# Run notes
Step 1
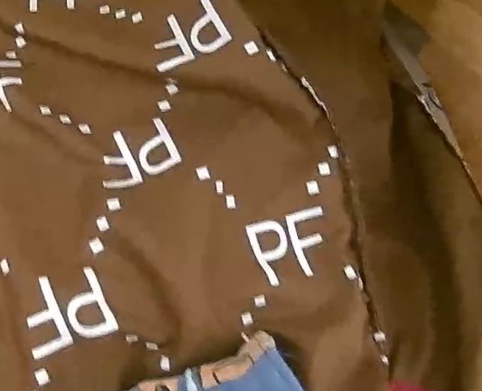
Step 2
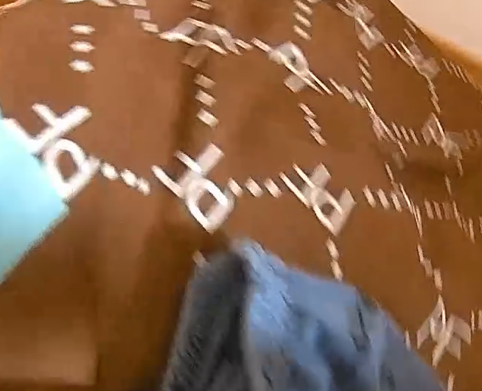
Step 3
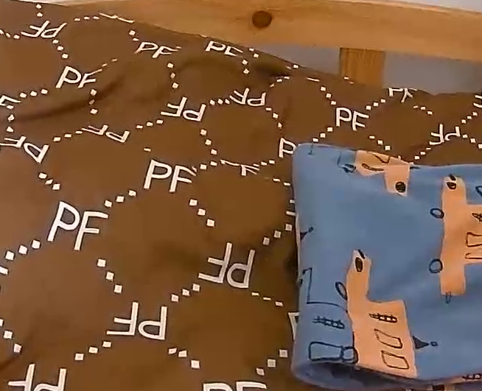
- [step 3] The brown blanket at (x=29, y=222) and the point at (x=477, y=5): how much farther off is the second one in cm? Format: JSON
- {"answer_cm": 29.2}
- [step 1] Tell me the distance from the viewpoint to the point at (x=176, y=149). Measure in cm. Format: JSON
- {"answer_cm": 22.9}
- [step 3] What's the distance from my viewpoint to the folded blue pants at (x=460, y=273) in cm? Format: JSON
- {"answer_cm": 29.4}
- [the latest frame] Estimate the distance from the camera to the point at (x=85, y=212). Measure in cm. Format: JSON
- {"answer_cm": 33.1}
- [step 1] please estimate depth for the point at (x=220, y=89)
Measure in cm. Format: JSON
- {"answer_cm": 23.9}
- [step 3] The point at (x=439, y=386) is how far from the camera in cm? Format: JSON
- {"answer_cm": 26.5}
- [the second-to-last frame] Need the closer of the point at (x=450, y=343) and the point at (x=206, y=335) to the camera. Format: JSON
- {"answer": "point at (x=206, y=335)"}
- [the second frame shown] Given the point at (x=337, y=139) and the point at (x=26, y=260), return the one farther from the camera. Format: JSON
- {"answer": "point at (x=337, y=139)"}
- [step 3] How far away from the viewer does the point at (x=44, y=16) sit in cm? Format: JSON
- {"answer_cm": 46.9}
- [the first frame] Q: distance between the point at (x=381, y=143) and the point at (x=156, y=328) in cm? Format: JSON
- {"answer_cm": 16.4}
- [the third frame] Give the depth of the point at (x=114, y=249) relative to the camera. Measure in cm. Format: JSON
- {"answer_cm": 32.6}
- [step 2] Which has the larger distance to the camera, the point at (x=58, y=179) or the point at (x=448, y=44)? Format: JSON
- {"answer": "point at (x=448, y=44)"}
